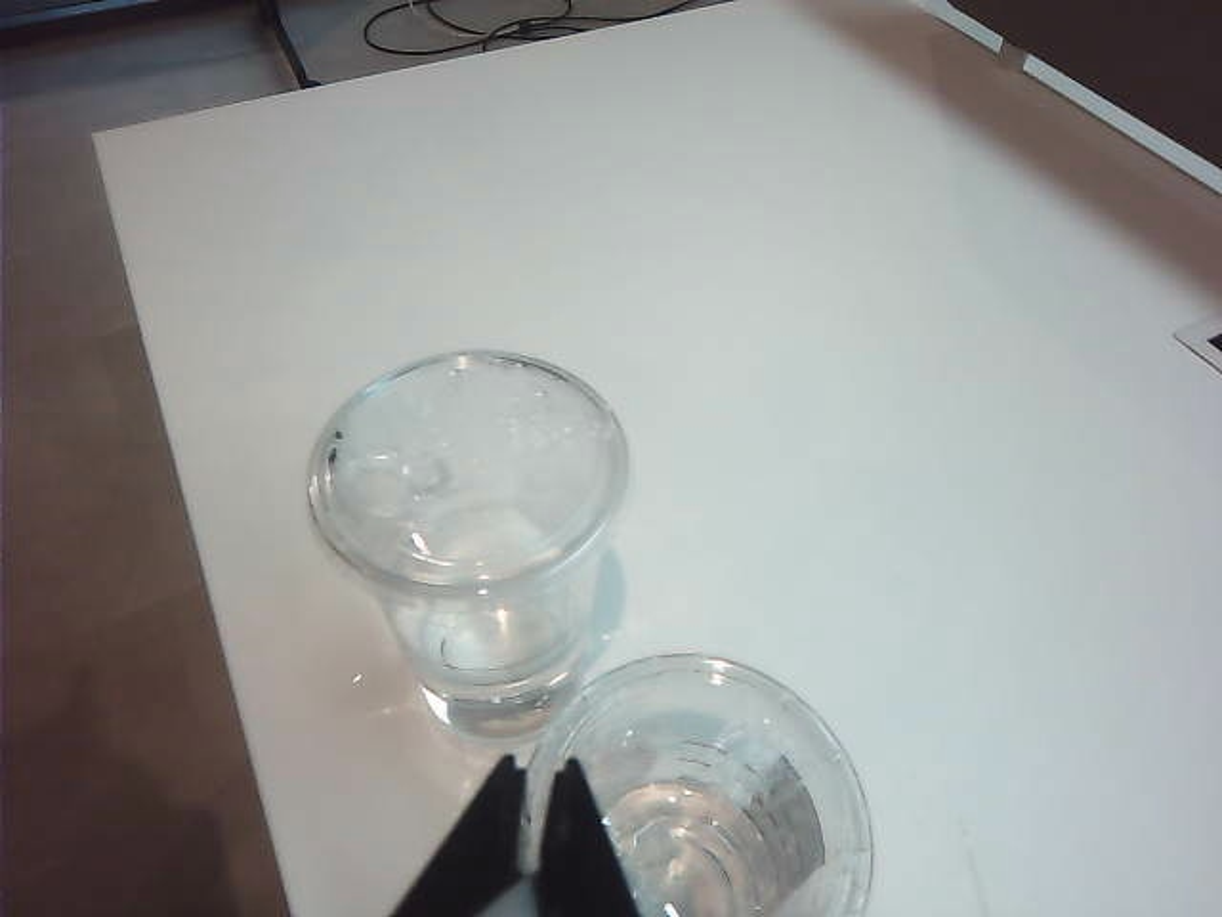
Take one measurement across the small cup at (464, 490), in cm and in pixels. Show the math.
Real size ≈ 11.8 cm
Opposite edges: (418, 679), (498, 352)
Apparent size = √((498 − 418)² + (679 − 352)²) = 337 px
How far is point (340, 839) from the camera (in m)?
0.329
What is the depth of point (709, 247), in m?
0.569
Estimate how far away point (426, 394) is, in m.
0.280
